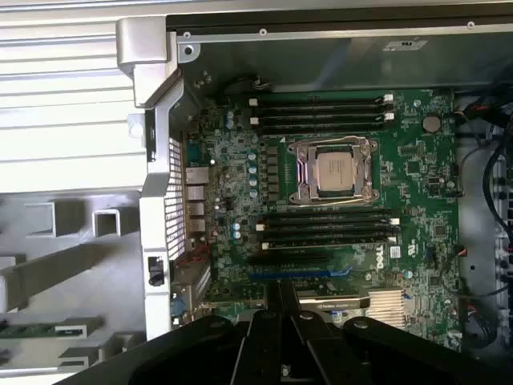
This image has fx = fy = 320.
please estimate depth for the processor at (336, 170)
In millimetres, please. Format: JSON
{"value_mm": 350}
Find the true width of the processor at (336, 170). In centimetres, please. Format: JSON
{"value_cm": 3.8}
